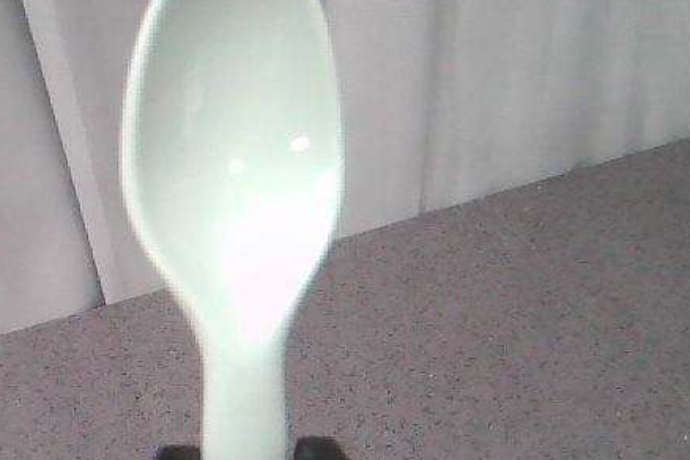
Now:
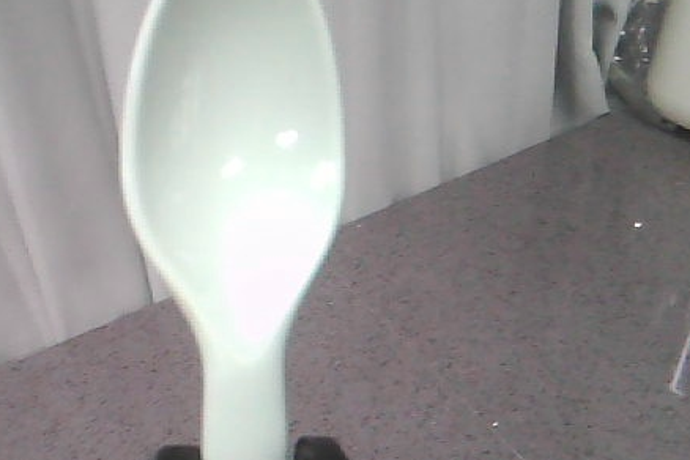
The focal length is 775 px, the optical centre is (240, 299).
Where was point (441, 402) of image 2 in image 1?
[621, 356]
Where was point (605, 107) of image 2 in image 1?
out of view
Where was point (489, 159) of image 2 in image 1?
[680, 135]
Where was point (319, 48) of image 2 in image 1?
moved
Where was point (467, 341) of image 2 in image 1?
[650, 303]
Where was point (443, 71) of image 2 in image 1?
[647, 39]
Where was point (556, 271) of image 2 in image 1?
out of view
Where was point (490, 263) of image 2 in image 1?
[678, 234]
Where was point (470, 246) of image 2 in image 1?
[656, 215]
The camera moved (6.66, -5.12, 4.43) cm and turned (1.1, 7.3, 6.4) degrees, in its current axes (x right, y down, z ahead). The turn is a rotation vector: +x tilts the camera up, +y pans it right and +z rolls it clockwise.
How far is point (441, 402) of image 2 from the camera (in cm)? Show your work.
In image 1: (621, 356)
Lens distortion: small
With the camera's turn undone = (621, 356) rotated by (-1.1, -7.3, -6.4) degrees = (510, 332)
Parallax in y = 332 - 402 = -70 px
Pixels from centre = 332 - 299 = 33 px
Depth = (focal length * move down - pixels from centre * move ahead) / parallax = (775 * (-5.12) - 33 * 4.43) / (-70) = (-3968 - 146.19) / (-70) = -4114.19 / (-70) = 58.8 cm
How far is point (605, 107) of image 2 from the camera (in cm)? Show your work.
In image 1: out of view, so can't triangulate
Depth ≈ 86.2 cm
